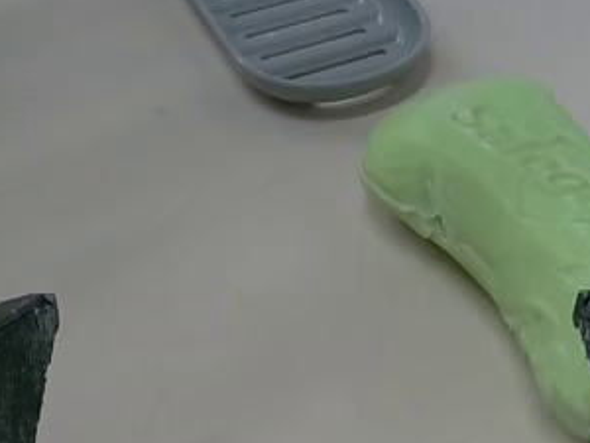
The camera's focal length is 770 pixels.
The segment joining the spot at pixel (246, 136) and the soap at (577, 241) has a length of 4 in.
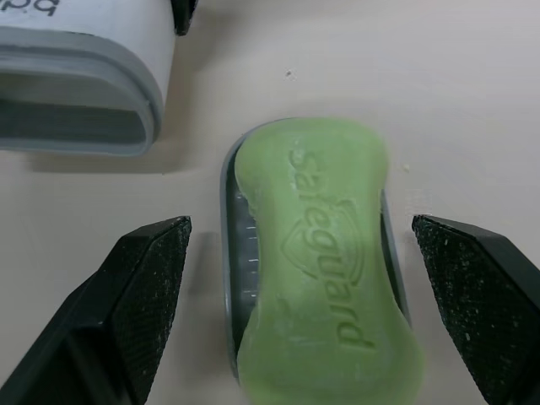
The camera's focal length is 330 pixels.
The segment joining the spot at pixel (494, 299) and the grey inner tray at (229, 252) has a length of 3 in.
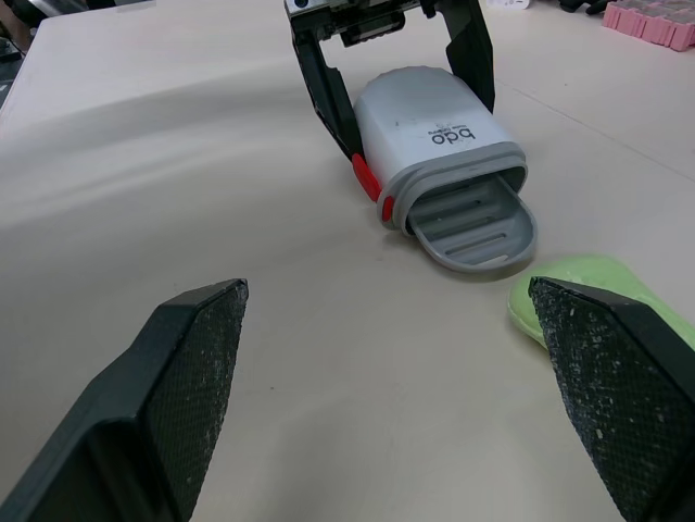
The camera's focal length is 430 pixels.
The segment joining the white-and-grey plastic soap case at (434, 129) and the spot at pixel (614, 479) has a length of 6 in.
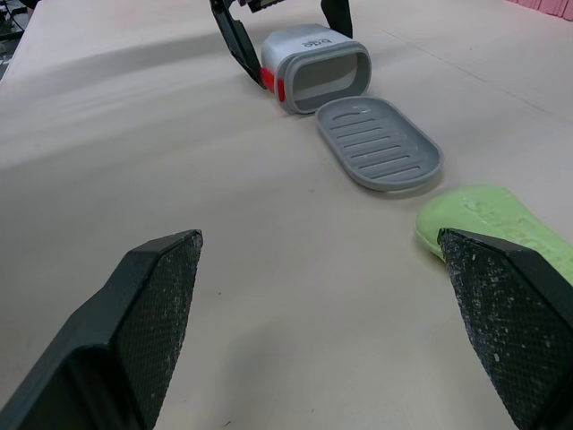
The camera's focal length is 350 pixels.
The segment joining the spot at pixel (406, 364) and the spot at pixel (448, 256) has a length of 2 in.
